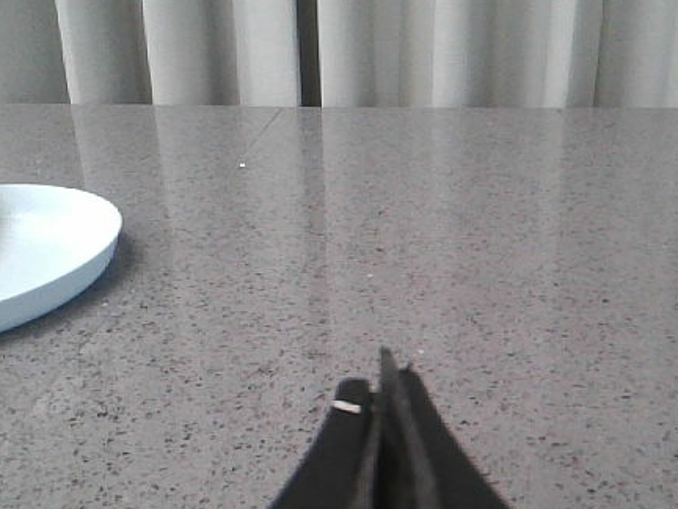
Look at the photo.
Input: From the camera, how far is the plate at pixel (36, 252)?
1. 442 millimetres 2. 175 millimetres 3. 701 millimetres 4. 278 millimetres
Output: 1.
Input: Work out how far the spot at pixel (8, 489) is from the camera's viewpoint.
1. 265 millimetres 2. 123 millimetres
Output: 1.
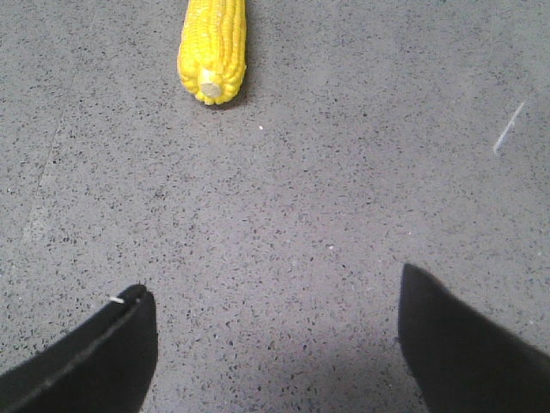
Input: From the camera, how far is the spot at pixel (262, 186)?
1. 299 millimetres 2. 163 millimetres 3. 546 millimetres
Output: 1.
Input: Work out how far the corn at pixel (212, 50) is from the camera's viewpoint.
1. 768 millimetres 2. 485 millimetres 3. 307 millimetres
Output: 3.
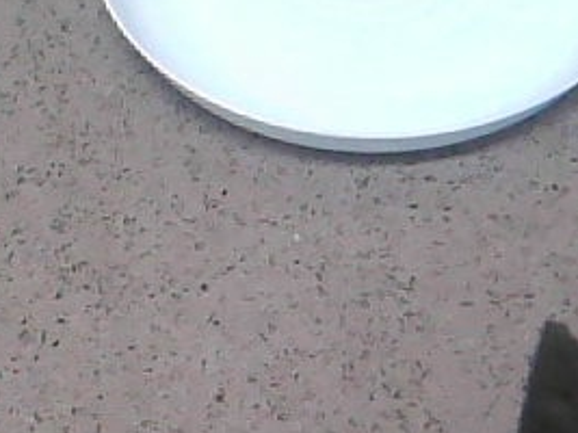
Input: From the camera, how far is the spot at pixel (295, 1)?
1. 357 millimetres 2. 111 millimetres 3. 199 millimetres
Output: 1.
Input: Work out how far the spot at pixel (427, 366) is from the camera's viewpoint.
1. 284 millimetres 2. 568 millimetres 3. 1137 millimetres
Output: 1.
